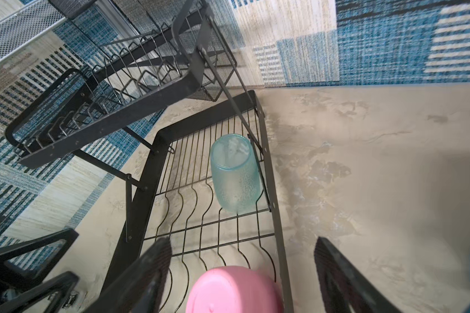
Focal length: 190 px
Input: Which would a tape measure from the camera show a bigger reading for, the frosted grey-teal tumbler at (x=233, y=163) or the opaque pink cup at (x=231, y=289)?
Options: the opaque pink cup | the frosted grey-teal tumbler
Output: the frosted grey-teal tumbler
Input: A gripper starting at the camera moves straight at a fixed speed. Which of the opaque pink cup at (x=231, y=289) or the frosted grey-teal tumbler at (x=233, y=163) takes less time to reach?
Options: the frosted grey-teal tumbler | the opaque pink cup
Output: the opaque pink cup
